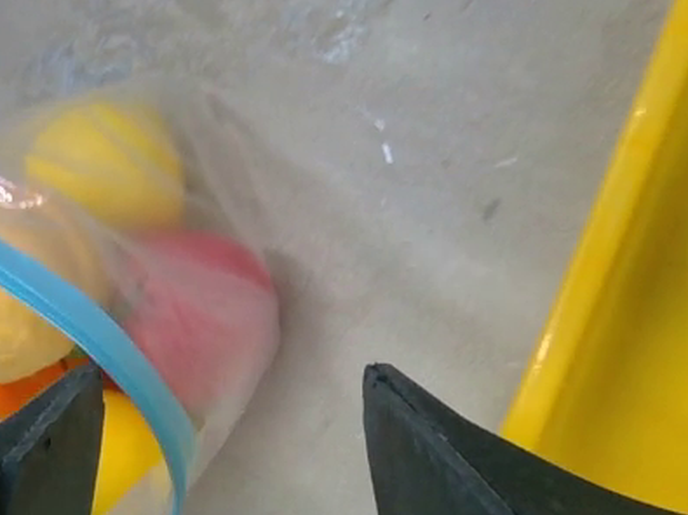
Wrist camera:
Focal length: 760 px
[INFO] depth order pixel (x=300, y=84) vs pixel (x=42, y=157) - farther: Pixel (x=300, y=84)
[INFO] pixel (x=385, y=486) depth from viewpoint: 13 centimetres
[INFO] pixel (x=471, y=167) distance from viewpoint: 33 centimetres
[INFO] farther from lens, pixel (x=173, y=268) or pixel (x=255, y=68): Pixel (x=255, y=68)
[INFO] pixel (x=558, y=159) z-depth: 32 centimetres
[INFO] real distance pixel (x=300, y=84) to pixel (x=255, y=68): 3 centimetres
[INFO] est. distance pixel (x=173, y=268) to pixel (x=558, y=159): 16 centimetres
